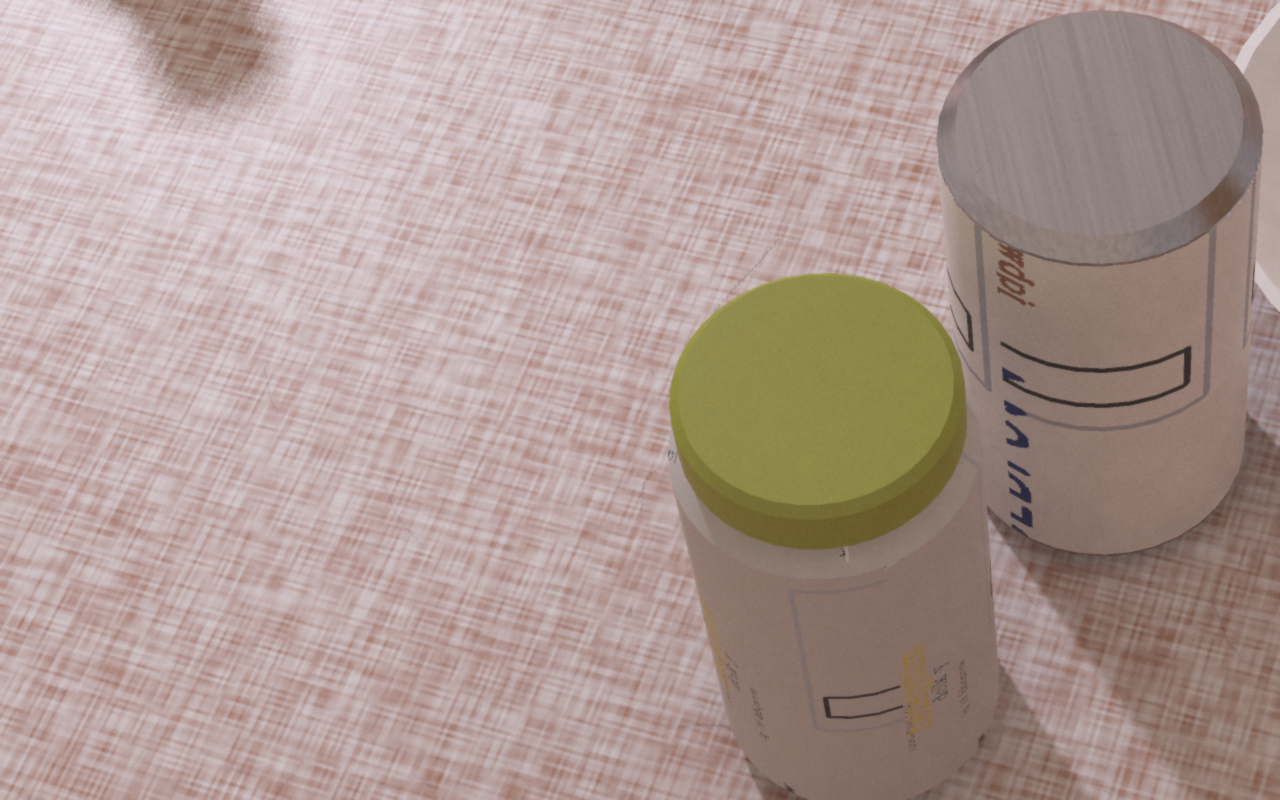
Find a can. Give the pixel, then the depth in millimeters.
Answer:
[1103, 274], 593 millimeters

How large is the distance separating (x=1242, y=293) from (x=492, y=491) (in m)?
0.194

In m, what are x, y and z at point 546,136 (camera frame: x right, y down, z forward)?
(-0.025, -0.069, 0.780)

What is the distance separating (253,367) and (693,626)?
13.9 centimetres

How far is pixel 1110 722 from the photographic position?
0.665 m

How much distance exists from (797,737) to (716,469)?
9.1 cm

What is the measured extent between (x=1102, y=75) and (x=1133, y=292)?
0.047 meters

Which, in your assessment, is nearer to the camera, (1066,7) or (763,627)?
(763,627)

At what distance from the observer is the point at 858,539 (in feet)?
1.858

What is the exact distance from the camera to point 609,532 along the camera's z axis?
0.710m

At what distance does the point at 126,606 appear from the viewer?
717mm

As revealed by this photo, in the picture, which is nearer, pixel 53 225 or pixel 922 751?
pixel 922 751

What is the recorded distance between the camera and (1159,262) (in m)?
0.592

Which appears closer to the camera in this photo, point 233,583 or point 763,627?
point 763,627

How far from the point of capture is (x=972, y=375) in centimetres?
65.3

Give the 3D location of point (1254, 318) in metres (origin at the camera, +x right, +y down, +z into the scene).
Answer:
(0.149, -0.020, 0.719)

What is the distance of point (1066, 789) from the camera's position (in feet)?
2.156

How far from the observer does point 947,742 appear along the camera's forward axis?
0.643 metres
